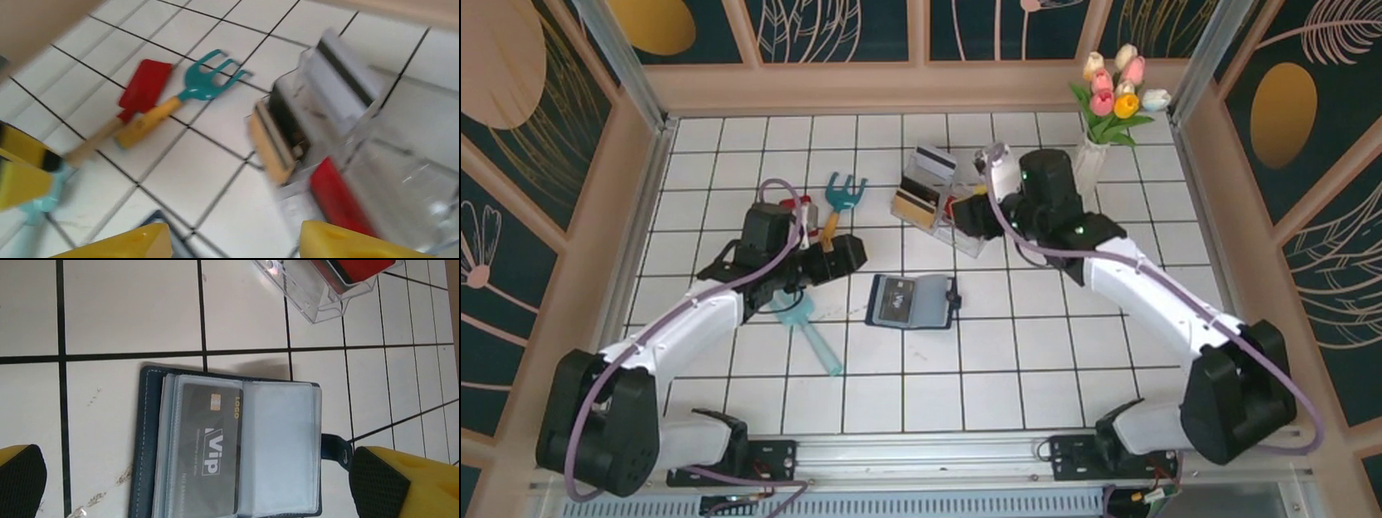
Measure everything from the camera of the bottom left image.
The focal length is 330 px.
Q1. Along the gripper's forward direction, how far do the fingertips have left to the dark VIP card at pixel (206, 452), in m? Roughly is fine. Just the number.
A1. 0.09

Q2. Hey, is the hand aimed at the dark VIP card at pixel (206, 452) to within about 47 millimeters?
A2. No.

